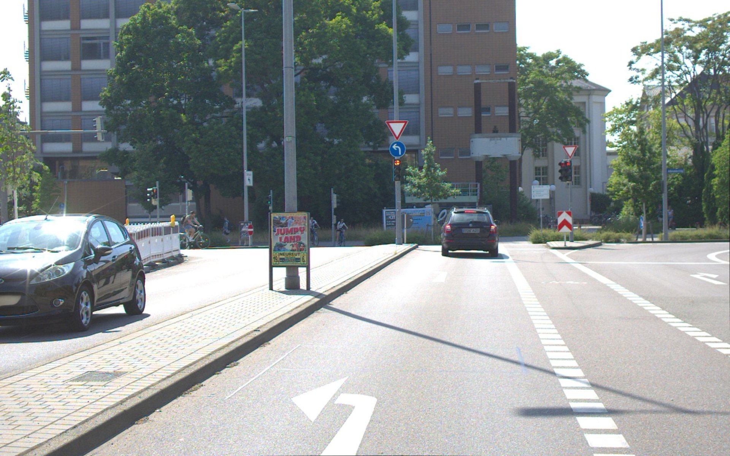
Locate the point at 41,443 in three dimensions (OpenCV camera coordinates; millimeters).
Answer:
(-1888, 1284, 7654)

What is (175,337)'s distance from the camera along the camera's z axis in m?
13.6

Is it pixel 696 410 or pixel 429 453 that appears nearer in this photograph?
pixel 429 453

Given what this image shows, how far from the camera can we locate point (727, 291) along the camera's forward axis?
24114 mm

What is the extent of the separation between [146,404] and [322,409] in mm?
1355

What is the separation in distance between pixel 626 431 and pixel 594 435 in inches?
10.9

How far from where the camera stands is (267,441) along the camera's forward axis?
837 cm

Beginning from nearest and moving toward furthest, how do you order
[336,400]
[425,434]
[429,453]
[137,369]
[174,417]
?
[429,453] → [425,434] → [174,417] → [336,400] → [137,369]

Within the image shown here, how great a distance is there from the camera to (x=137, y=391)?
969cm

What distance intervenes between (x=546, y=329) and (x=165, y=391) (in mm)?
7517

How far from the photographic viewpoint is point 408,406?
9969 millimetres

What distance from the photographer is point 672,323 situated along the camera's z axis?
1738 cm

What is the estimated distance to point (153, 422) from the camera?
9.01m

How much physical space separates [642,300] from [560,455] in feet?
45.1

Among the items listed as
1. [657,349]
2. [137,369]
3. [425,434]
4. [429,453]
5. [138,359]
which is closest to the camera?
[429,453]

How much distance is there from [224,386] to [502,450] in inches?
135

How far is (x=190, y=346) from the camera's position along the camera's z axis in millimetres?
12859

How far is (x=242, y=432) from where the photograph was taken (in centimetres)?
884

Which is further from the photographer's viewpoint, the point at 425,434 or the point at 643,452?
the point at 425,434

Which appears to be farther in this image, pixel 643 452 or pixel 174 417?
pixel 174 417

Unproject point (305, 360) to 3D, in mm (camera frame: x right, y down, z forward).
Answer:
(-566, 1344, 12897)

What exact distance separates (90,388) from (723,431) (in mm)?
4598

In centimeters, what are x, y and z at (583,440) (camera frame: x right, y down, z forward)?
(145, 142, 853)
